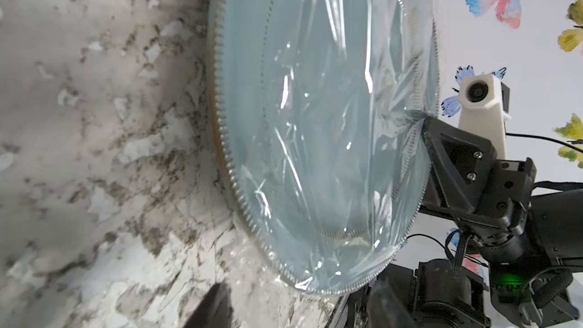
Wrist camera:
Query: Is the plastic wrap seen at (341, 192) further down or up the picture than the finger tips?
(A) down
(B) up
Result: (B) up
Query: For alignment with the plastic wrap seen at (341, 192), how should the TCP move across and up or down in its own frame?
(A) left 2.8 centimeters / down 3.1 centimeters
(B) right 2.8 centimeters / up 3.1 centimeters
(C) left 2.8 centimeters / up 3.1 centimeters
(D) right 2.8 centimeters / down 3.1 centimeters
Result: (D) right 2.8 centimeters / down 3.1 centimeters
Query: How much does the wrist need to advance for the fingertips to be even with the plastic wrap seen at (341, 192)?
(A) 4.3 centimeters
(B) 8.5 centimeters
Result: (B) 8.5 centimeters
